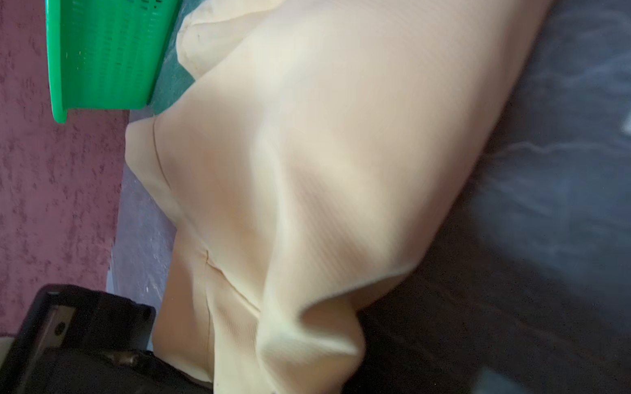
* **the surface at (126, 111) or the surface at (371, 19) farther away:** the surface at (126, 111)
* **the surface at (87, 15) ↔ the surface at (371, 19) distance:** 31.2 centimetres
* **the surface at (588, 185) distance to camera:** 5.1 centimetres
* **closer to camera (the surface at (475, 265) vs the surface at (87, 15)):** the surface at (475, 265)
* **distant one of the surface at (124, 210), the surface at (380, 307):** the surface at (124, 210)
